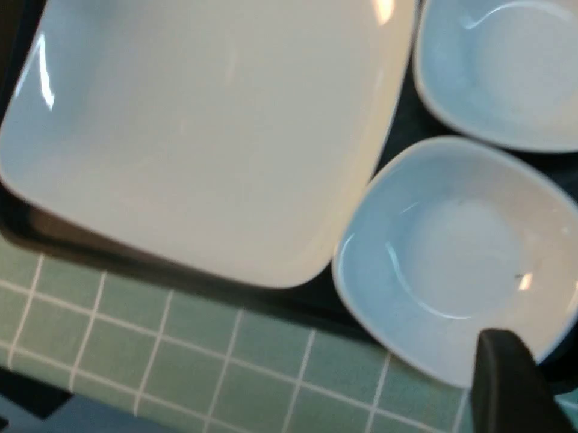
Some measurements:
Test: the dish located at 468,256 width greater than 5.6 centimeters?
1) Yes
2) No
1

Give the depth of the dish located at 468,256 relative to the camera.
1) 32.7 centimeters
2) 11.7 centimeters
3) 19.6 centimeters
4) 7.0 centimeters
1

